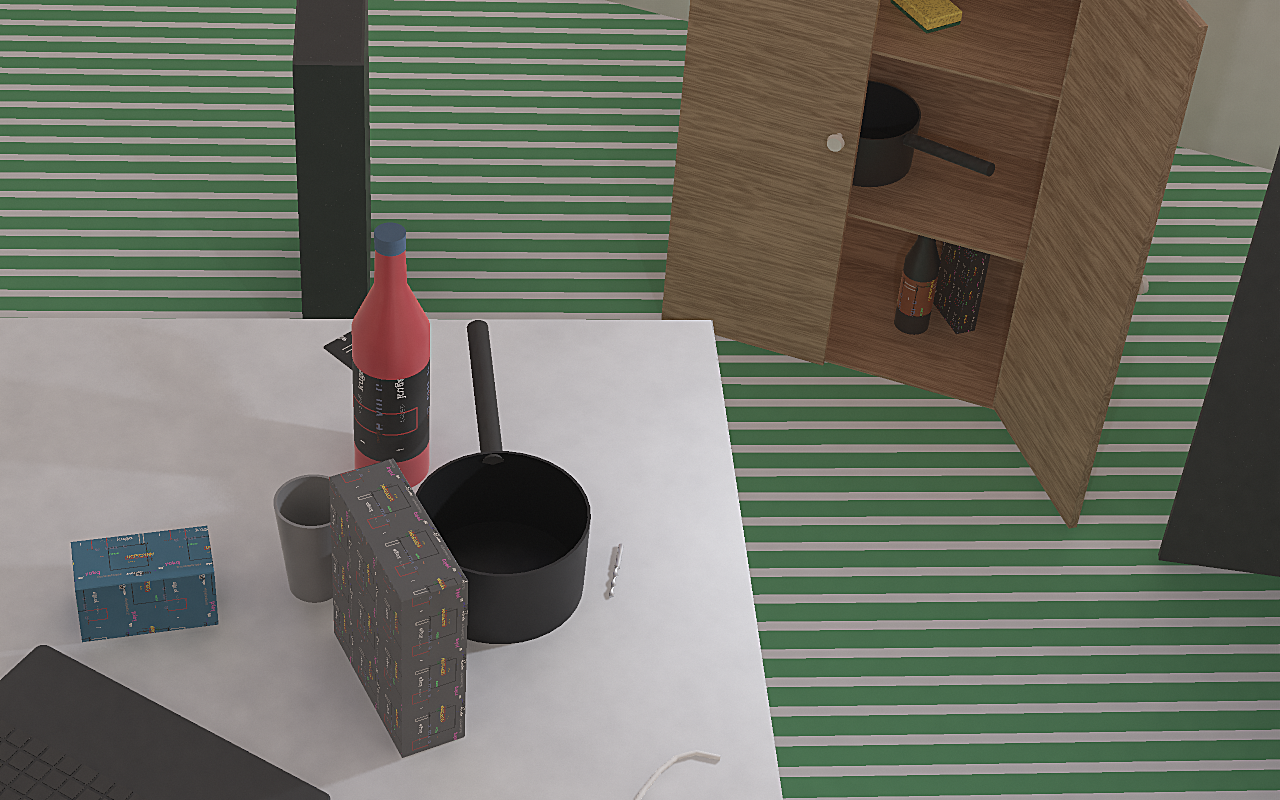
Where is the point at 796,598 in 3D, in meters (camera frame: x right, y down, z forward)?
(0.236, 0.300, 3.566)

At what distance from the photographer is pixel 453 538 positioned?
2.335m

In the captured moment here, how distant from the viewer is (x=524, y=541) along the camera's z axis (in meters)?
2.338

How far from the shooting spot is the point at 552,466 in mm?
2290

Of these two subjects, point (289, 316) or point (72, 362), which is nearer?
point (72, 362)

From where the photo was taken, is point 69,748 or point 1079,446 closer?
point 69,748

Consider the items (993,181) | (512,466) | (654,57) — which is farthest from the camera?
(654,57)

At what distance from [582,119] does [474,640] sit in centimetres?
235.7

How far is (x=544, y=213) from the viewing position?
4243 millimetres

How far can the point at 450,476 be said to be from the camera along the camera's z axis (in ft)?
7.523

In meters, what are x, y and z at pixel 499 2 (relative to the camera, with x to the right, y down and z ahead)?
(-0.283, -0.801, 4.757)

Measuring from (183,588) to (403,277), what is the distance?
1.169ft

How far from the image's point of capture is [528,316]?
402.3 cm

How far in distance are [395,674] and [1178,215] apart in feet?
8.708

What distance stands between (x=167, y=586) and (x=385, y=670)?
23.8 centimetres

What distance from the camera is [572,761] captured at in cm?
213.8

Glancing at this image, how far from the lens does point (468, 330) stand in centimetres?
239.8
